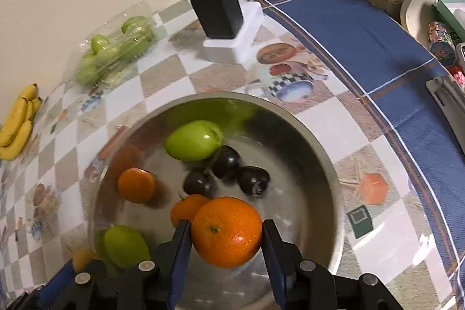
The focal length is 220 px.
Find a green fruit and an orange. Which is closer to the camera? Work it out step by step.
Green fruit: at (194, 140), depth ≈ 18.4 cm
Orange: at (226, 226), depth ≈ 10.3 cm
Comparison: 10.3 < 18.4
Closer to the camera: orange
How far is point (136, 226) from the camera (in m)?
0.207
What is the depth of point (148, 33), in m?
0.271
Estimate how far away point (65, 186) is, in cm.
26.0
